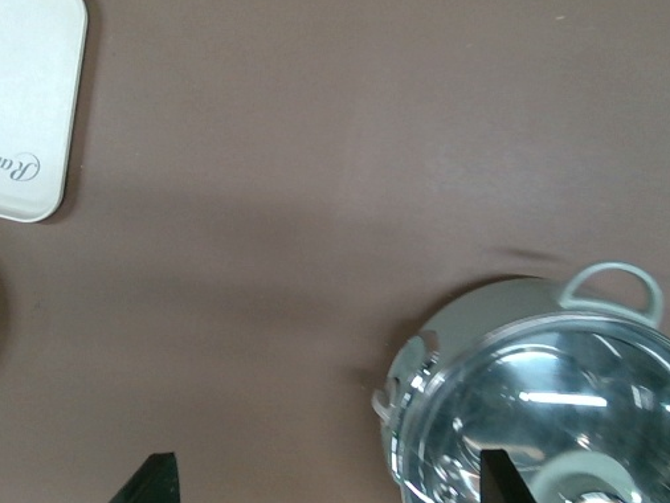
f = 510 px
Q: Of the pot at pixel (566, 437) and point (45, 408), which lies nearer to the camera?
A: The pot at pixel (566, 437).
Q: Is point (183, 362) more than 30 centimetres from where the picture was taken? (Y/N)
A: Y.
Q: How far off is point (45, 408) from the pot at pixel (566, 437)? A rough figure will do. Write numbers in words.
A: Fifty centimetres.
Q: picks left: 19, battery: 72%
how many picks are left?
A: There are 19 picks left.
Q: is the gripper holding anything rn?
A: no, nothing between the jaws
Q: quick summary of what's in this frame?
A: A brown surface with a light-coloured pot under a clear lid at lower right, part of a white rounded-corner item with script lettering at upper left, and dark gripper tips at the bottom edge.
